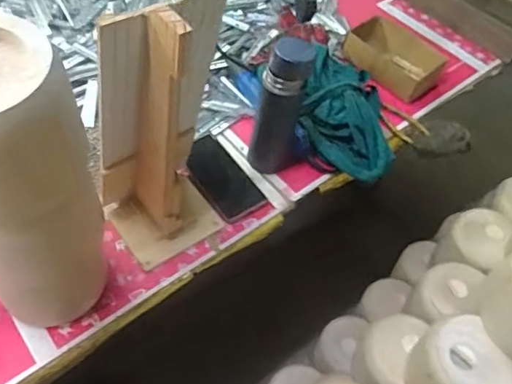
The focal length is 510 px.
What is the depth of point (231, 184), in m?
0.791
